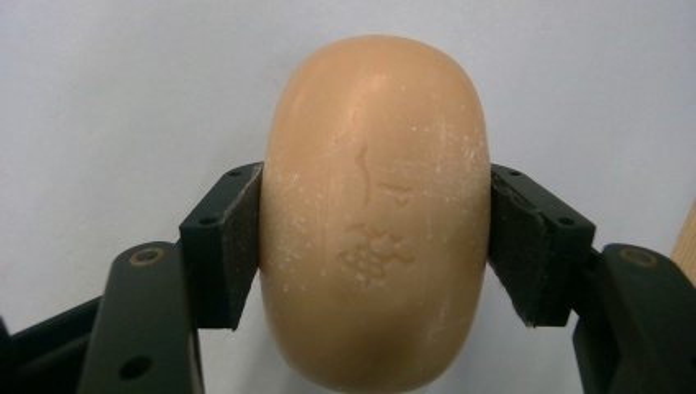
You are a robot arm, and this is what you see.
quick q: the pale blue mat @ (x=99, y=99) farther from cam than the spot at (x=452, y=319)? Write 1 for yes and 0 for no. 1
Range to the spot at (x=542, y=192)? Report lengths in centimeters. 8.6 centimeters
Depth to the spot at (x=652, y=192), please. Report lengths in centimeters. 13.8 centimeters
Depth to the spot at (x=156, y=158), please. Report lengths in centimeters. 14.0 centimeters
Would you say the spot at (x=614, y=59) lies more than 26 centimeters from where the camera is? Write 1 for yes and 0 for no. 0
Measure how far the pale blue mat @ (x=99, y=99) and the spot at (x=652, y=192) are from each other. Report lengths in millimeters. 223 millimeters
